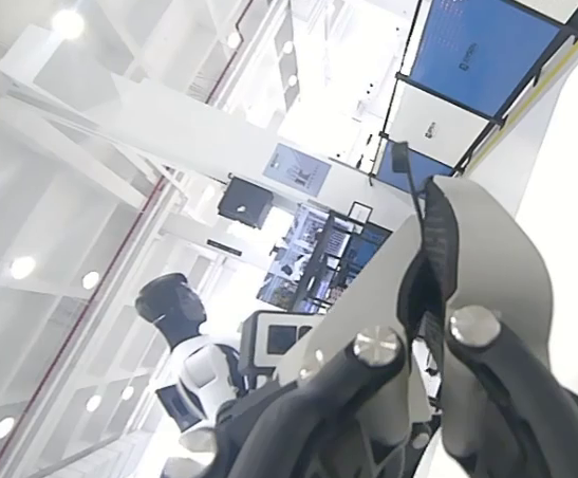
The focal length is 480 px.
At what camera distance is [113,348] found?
20.118ft

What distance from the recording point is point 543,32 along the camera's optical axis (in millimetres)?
2056

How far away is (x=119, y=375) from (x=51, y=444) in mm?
793

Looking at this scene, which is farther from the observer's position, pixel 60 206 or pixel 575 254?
pixel 60 206

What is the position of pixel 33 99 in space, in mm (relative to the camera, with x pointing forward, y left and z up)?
(3833, 1530, 931)

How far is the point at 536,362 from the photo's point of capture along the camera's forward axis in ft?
0.24

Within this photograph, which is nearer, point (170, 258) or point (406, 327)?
point (406, 327)

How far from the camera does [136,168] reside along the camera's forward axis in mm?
5263

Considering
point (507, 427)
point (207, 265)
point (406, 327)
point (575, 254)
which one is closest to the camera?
point (507, 427)

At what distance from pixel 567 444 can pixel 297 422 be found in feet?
0.14

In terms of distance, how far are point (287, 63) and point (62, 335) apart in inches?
145.47

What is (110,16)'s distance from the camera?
4240mm

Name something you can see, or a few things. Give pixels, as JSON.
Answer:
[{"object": "strap", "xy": [406, 168]}]

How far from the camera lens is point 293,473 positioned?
0.241 ft

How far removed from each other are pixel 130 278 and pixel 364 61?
3479 mm

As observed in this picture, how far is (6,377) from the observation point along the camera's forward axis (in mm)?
5319

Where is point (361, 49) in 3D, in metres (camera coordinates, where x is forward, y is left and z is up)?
(5.789, -0.902, 2.354)

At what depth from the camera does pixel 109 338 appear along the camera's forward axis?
602.4 cm
